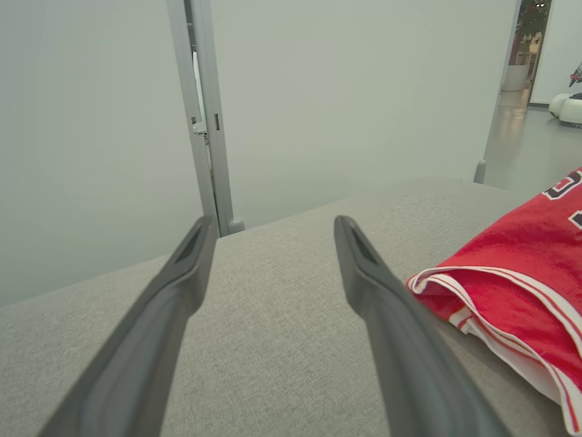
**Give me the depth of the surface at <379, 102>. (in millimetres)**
Somewhere near 850 mm.

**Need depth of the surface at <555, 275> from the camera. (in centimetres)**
24.8 cm.

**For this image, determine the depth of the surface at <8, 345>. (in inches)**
Approximately 9.6 in.

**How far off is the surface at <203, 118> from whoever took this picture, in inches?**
It's roughly 24.0 in from the lens.

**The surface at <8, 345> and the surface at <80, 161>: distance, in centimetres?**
Around 37.5 cm, point to point.

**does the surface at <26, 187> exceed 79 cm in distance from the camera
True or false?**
False

